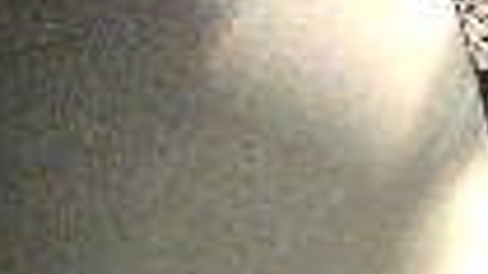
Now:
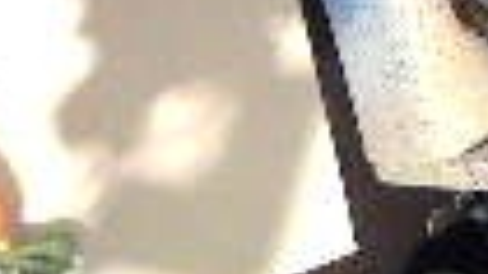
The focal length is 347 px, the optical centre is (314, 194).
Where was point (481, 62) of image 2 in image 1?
out of view
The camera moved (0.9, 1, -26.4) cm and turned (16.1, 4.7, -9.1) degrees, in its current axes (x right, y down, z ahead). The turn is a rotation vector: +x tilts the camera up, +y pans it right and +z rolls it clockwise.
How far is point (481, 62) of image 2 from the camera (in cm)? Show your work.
Same point in image 1: out of view, so can't triangulate
Estimated depth ≈ 86.3 cm
